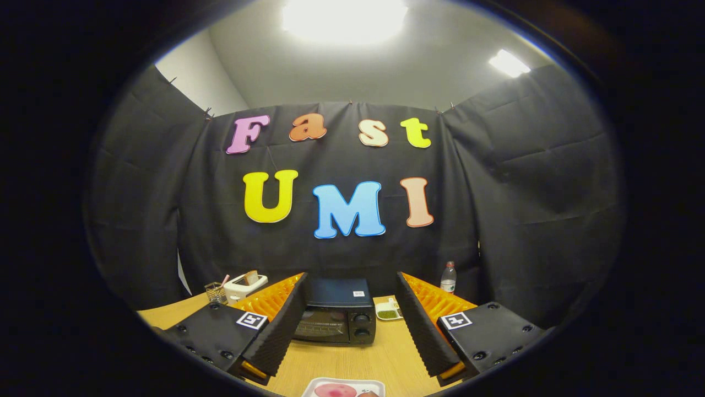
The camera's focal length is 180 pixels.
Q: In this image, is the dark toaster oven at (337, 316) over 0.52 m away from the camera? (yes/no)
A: No.
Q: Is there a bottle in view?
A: Yes, there is.
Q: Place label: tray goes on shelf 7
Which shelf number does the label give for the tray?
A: Shelf 7
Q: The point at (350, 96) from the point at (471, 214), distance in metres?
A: 2.407 m.
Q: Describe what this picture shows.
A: A fisheye view past two gripper jaws shows a tabletop with a small oven and other items, in front of a dark curtain with colorful letters on it.
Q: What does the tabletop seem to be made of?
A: Light-colored wood
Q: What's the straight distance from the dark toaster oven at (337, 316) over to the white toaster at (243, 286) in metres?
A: 0.355 m.
